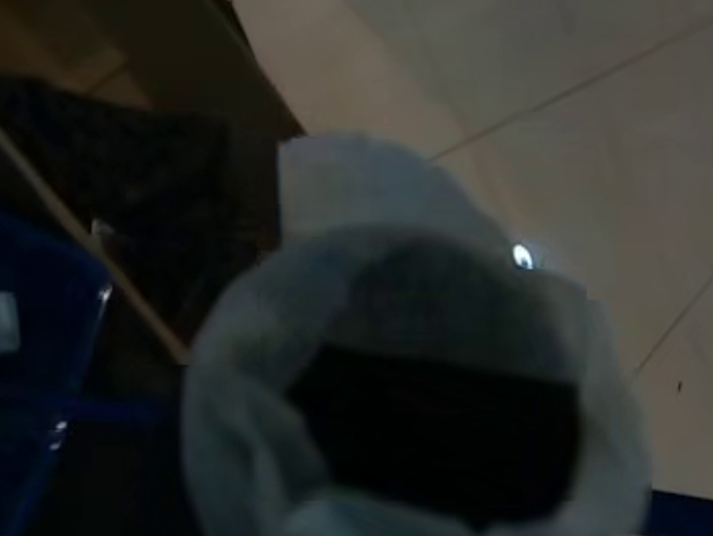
### Find the depth of the point at (500, 96).
52.5 inches

### Q: distance between the point at (202, 159) and the point at (170, 182)?
2.1 inches

### Tell me which of the point at (522, 104) and the point at (361, 512) is more distant from the lens.
the point at (522, 104)

### What is the Euclidean distance between the point at (115, 282) and the point at (500, 96)?
34.7 inches

